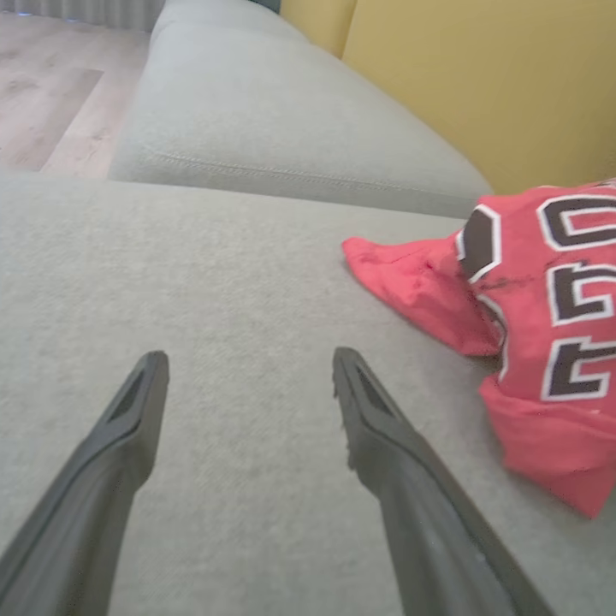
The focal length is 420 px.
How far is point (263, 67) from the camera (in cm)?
79.9
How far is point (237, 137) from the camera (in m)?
0.529
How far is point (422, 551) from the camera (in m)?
0.061
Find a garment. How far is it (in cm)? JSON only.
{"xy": [598, 334], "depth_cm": 14.5}
